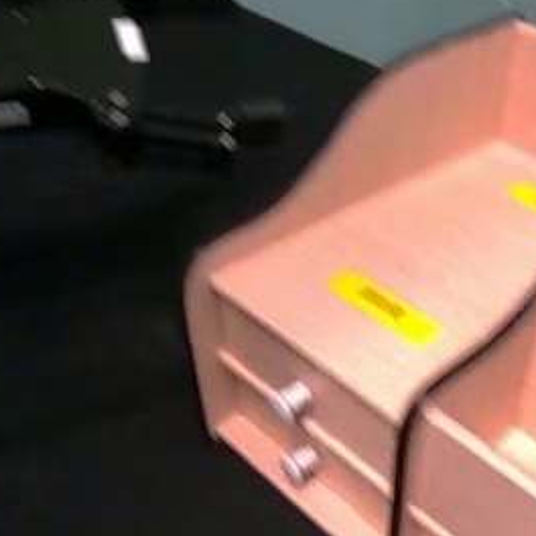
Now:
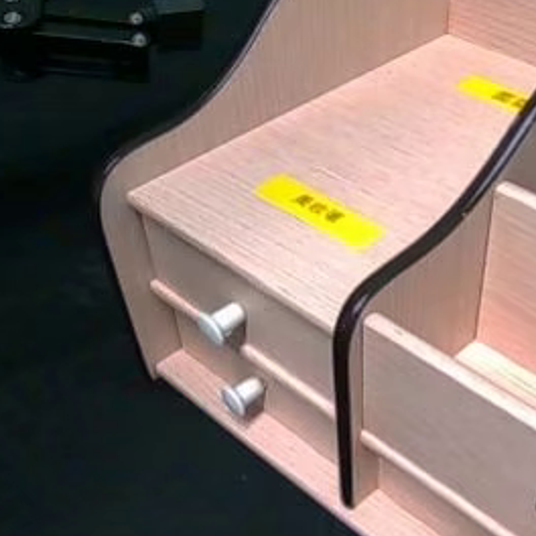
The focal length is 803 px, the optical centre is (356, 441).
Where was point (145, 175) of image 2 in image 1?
[224, 261]
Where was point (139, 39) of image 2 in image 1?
[227, 140]
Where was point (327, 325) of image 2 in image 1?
[388, 413]
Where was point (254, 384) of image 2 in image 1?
[311, 454]
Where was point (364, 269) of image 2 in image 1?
[422, 363]
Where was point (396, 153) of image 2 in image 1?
[452, 254]
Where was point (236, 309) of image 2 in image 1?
[303, 388]
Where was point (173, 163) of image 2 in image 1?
[252, 252]
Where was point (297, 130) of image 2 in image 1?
[362, 227]
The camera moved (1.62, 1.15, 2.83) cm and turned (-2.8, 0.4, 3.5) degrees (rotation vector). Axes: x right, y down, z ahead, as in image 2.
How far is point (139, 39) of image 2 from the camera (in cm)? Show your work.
Same point in image 1: (227, 140)
Lens distortion: small
Corrected for the turn = (227, 140) rotated by (2.8, -0.4, -3.5) degrees = (199, 103)
Disparity in y = 103 - 39 = 64 px
Pixels from centre = 103 - 441 = -338 px
Depth = (focal length × move down - pixels from centre × move ahead) / disparity = (803 × 1.15 - (-338) × 2.83) / 64 = (923.45 - (-956.54)) / 64 = 1879.99 / 64 = 29.4 cm
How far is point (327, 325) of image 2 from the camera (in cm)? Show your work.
Same point in image 1: (388, 413)
Lens distortion: small
Corrected for the turn = (388, 413) rotated by (2.8, -0.4, -3.5) degrees = (380, 372)
Disparity in x = 380 - 327 = 53 px
Pixels from centre = 380 - 356 = 24 px
Depth = (focal length × move right - pixels from centre × move ahead) / disparity = (803 × 1.62 - 24 × 2.83) / 53 = (1300.86 - 67.92) / 53 = 1232.94 / 53 = 23.3 cm
